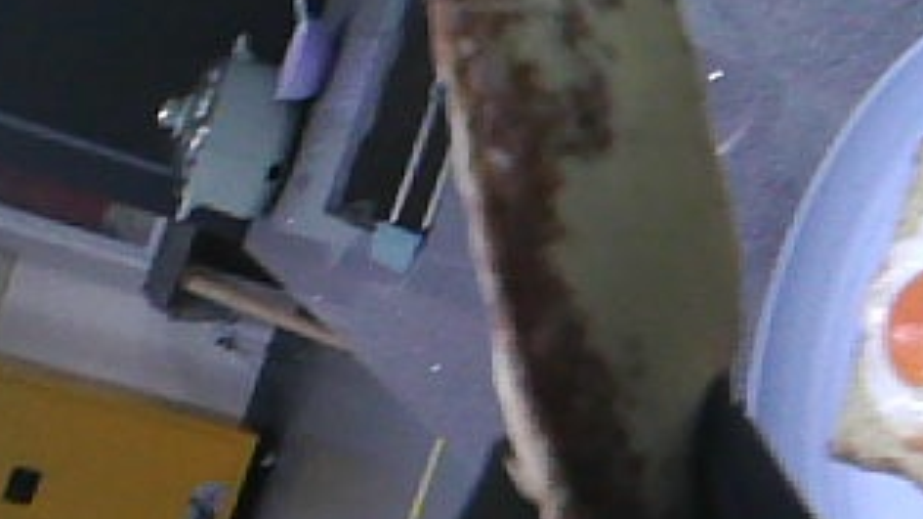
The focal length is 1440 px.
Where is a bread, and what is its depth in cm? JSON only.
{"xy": [590, 174], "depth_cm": 9.3}
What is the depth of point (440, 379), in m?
1.017
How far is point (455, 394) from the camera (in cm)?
97.6
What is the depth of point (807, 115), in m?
0.621
